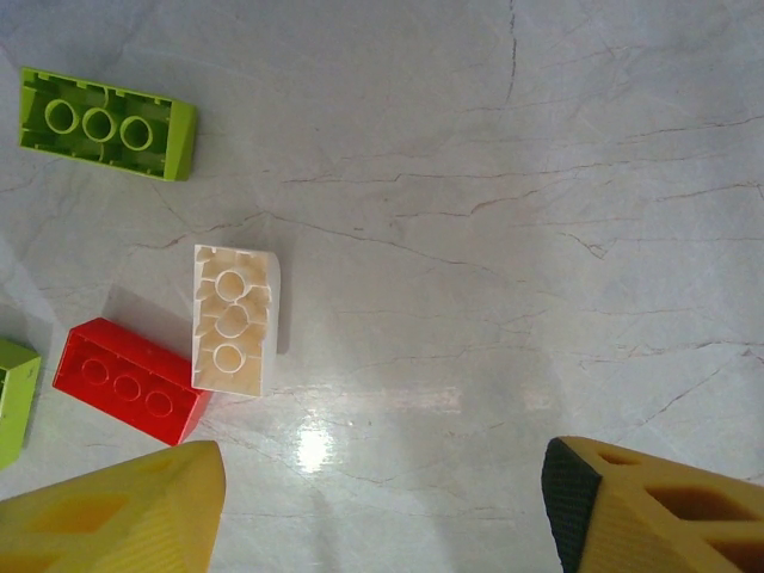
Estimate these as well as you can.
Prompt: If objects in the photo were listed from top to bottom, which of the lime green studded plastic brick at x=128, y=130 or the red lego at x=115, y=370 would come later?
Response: The red lego.

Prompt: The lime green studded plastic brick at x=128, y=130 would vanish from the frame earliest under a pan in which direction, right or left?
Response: Right.

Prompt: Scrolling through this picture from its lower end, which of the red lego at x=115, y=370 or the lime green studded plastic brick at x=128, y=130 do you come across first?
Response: The red lego.

